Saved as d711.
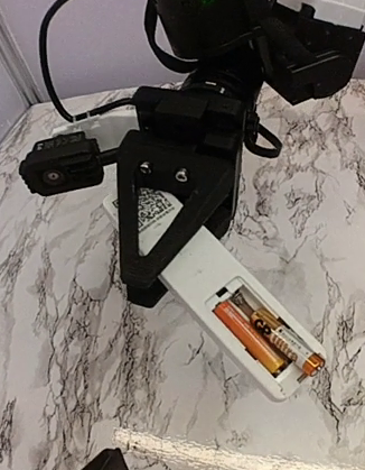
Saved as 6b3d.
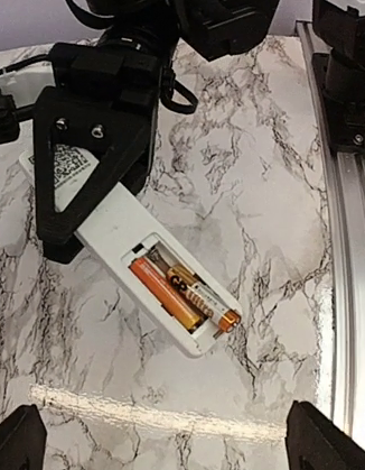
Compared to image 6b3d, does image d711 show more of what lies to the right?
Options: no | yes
no
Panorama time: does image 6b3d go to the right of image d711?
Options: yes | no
yes
